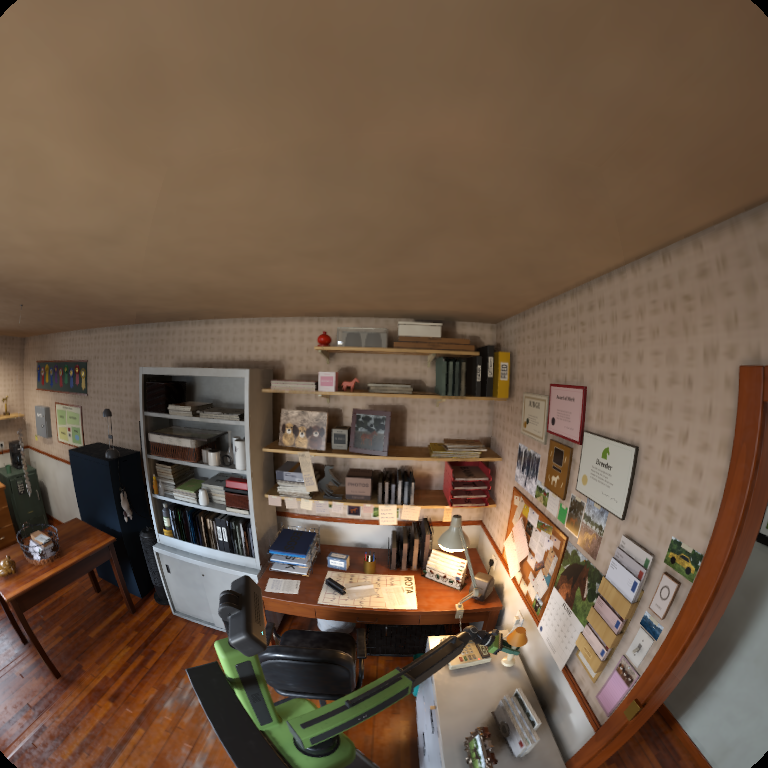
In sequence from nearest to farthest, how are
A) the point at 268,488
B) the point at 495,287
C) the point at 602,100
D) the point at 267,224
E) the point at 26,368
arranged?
the point at 602,100 → the point at 267,224 → the point at 495,287 → the point at 268,488 → the point at 26,368

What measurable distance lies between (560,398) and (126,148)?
1523 mm

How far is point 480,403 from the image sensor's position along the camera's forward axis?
84.04 inches

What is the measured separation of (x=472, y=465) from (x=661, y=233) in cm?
187.9

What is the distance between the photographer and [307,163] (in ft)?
1.508

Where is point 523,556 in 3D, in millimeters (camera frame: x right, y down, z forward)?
(693, 857, 1328)

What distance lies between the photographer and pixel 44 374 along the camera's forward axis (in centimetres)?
223.4

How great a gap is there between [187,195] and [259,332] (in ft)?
5.631

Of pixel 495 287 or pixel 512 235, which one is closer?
pixel 512 235

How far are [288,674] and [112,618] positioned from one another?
199.8 centimetres

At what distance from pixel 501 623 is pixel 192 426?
2.554 m

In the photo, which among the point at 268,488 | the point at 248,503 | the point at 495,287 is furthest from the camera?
the point at 268,488

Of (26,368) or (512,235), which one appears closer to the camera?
(512,235)

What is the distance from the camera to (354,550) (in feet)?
6.954

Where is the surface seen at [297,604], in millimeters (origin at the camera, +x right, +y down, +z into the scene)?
(-489, 1248, 1469)

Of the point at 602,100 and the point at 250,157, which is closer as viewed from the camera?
the point at 602,100

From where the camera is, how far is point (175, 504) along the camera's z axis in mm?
1923

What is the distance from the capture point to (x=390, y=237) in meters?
0.802

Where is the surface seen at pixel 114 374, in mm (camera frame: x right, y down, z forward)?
(-2468, -87, 2205)

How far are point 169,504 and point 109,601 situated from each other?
1.265m

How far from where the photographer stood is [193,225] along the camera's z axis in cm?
65.1

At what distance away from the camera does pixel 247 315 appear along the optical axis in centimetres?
205.0

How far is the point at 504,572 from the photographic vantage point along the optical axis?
1577 mm
